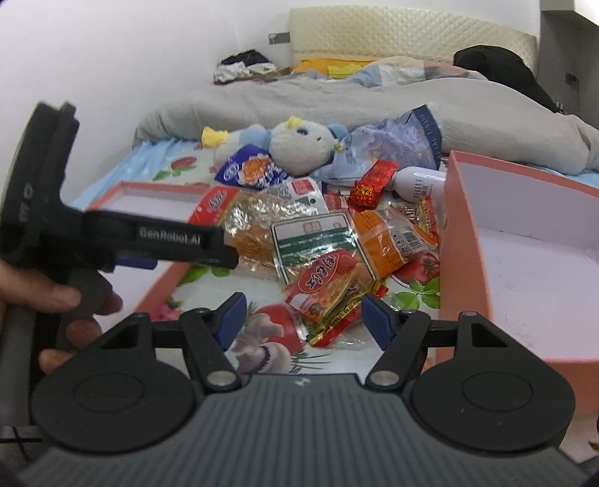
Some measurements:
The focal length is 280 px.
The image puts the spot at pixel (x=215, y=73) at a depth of 170 centimeters.
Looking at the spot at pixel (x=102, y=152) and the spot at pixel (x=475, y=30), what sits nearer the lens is the spot at pixel (x=102, y=152).
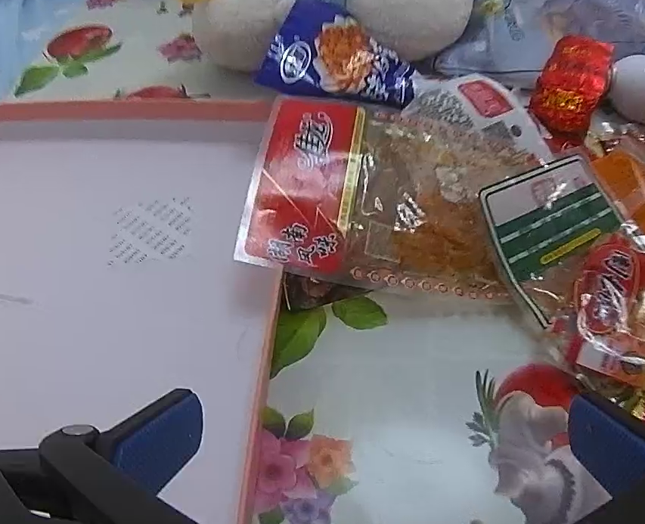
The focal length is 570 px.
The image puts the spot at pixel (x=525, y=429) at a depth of 25 centimeters.
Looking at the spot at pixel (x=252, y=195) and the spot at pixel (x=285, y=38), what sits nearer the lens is the spot at pixel (x=252, y=195).
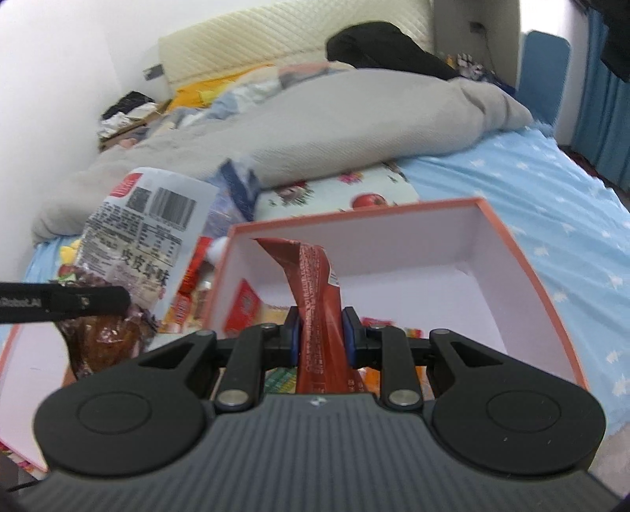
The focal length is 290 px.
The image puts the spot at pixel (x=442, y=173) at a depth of 60 centimeters.
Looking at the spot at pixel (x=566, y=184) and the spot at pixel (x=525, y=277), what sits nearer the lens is the spot at pixel (x=525, y=277).
